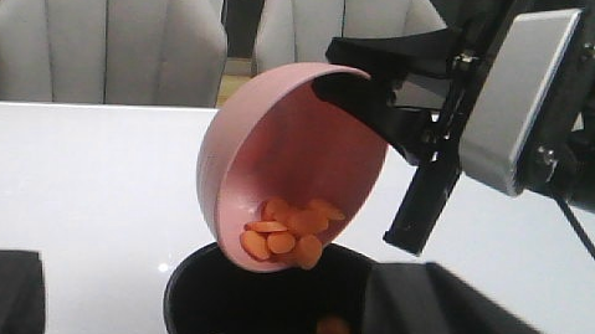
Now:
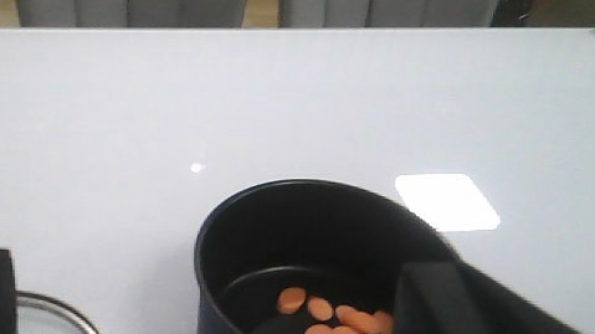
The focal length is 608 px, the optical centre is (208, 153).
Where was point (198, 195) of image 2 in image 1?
[168, 259]
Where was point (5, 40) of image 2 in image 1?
out of view
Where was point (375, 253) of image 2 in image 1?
[348, 312]
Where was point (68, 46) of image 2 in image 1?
[43, 119]
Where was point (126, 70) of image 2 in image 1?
[99, 141]
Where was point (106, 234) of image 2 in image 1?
[72, 295]
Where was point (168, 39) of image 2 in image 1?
[142, 115]
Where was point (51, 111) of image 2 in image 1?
[22, 177]
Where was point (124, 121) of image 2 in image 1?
[96, 188]
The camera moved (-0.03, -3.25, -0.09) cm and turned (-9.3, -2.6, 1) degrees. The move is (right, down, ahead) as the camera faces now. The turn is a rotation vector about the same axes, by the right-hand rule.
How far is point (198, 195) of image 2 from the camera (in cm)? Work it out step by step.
In image 1: (168, 259)
Lens distortion: small
Corrected for the turn = (168, 259) rotated by (9.3, 2.6, -1) degrees = (197, 160)
Disparity in y = 160 - 195 = -35 px
Pixels from centre = 160 - 153 = 7 px
Depth = (focal length · move down - pixels from centre · move ahead) / disparity = (608 · (-3.25) - 7 · (-0.09)) / (-35) = (-1976 - (-0.63)) / (-35) = -1975.37 / (-35) = 56.4 cm
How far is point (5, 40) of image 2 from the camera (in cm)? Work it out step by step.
In image 1: out of view, so can't triangulate
Estimated depth ≈ 80.6 cm
